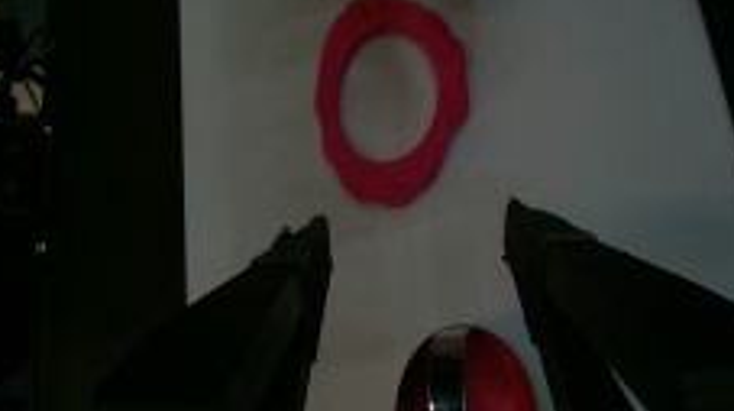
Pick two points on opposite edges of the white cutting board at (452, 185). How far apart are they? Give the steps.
True span ≈ 25.2 cm
Endpoints: (190, 259), (725, 109)
Apparent span = √((725 − 190)² + (259 − 109)²) = 556 px
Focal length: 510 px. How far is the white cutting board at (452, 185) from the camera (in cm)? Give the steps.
Distance from the camera = focal length × true span / apparent span = 510 × 25.2 / 556 = 23.1 cm
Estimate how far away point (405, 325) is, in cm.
22.3
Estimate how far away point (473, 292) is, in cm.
21.8
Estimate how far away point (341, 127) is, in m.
0.249
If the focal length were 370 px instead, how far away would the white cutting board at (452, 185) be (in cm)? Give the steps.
Distance from the camera = focal length × true span / apparent span = 370 × 25.2 / 556 = 16.8 cm
